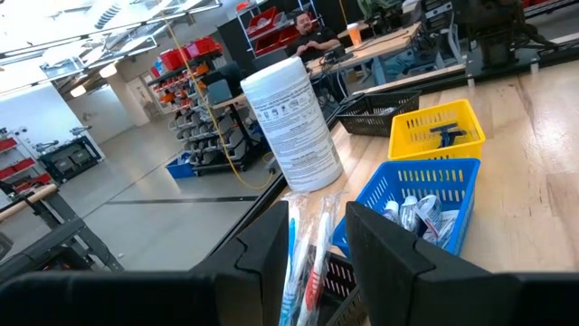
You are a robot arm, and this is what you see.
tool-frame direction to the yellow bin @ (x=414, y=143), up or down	down
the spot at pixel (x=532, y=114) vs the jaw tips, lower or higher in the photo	higher
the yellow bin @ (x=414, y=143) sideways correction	right: 8in
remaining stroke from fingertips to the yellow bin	15in
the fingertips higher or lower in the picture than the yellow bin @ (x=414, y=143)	lower
